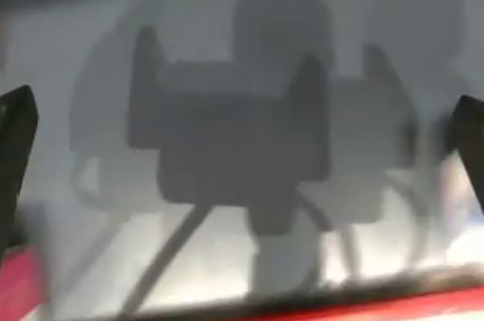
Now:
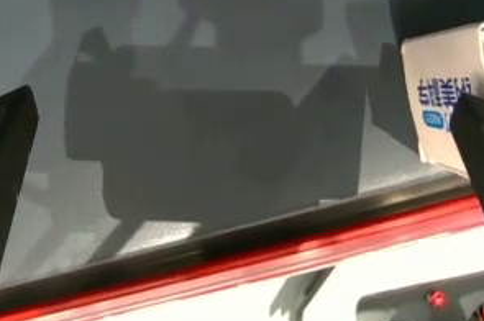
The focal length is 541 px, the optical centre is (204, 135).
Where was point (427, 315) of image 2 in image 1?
out of view
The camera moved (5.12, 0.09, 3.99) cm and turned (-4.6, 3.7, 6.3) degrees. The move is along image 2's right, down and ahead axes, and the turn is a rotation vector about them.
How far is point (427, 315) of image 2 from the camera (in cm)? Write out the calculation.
Match in image 1: out of view, so can't triangulate
Depth by eye ≈ 87.7 cm
